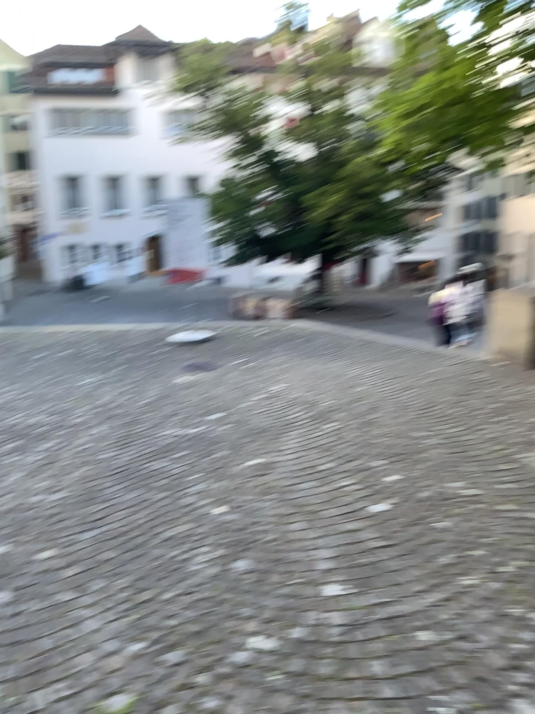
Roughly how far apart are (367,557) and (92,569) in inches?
47.6

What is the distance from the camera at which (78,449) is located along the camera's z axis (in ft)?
14.3

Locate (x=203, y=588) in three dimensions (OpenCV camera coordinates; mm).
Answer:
(-254, 963, 2379)

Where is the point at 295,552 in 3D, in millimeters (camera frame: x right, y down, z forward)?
(131, 917, 2670)

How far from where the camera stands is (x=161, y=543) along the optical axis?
2805 mm

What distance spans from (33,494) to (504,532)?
2615mm

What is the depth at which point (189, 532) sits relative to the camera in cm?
292

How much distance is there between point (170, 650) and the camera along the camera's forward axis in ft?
6.52

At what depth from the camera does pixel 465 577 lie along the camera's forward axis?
2.41 m

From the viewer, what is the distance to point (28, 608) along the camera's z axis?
2.29 metres

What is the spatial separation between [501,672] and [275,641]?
724mm

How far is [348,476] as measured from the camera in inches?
143

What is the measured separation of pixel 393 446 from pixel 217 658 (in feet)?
8.24

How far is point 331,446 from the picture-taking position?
4.24 m

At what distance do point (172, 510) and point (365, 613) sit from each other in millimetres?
1347

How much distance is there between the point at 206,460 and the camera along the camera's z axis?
4012 millimetres

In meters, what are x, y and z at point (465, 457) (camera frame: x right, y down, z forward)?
(1.32, 0.72, 3.93)
